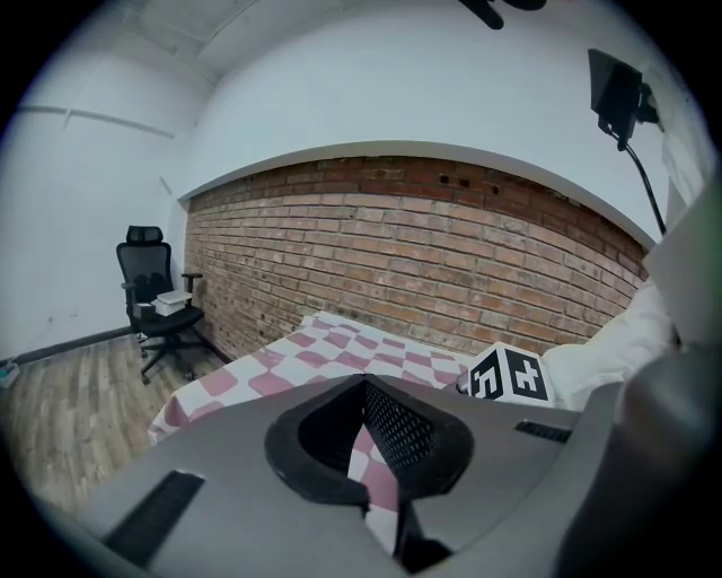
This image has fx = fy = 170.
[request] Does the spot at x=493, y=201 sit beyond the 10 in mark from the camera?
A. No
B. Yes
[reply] B. Yes
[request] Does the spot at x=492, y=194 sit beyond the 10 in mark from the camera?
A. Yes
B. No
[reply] A. Yes
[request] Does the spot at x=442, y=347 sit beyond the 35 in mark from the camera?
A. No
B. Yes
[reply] A. No
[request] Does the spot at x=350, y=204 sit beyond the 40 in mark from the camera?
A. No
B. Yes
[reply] A. No
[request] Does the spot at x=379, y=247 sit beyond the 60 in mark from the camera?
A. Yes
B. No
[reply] B. No
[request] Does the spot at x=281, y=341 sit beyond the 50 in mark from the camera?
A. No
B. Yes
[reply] A. No
